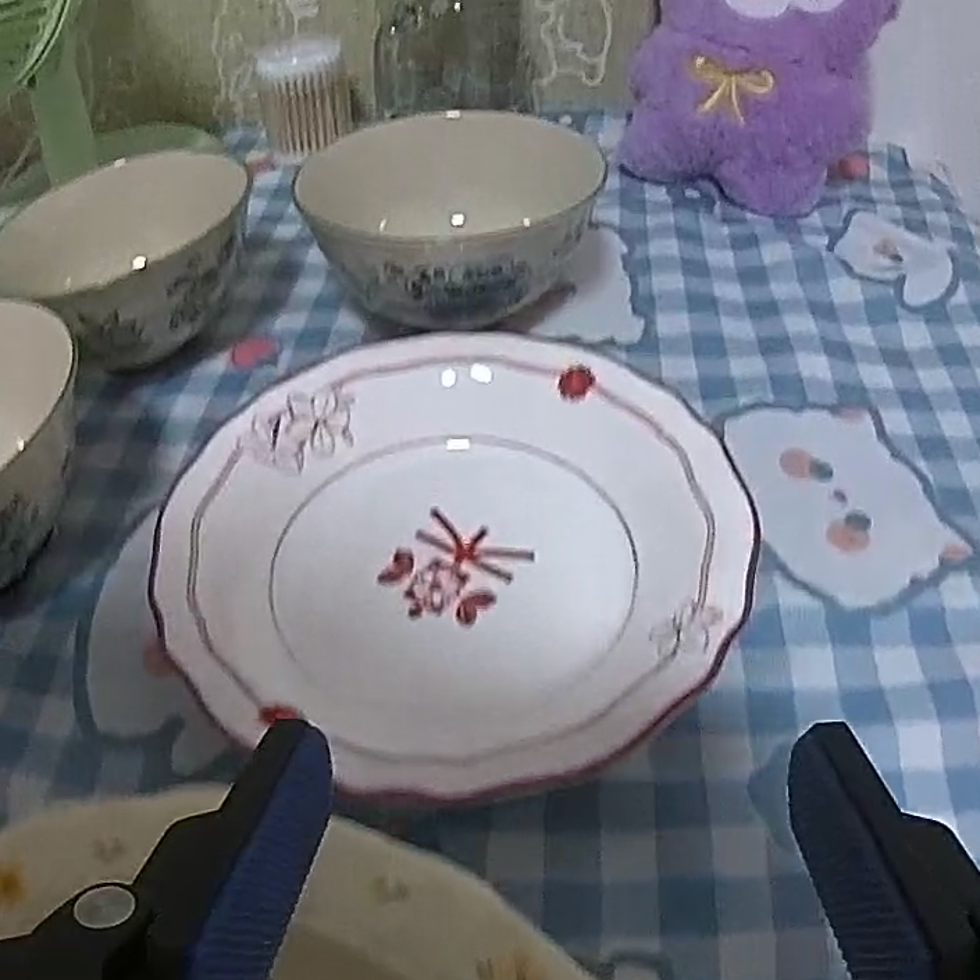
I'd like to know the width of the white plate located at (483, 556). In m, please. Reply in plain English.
In reality, the white plate located at (483, 556) is 0.173 meters wide.
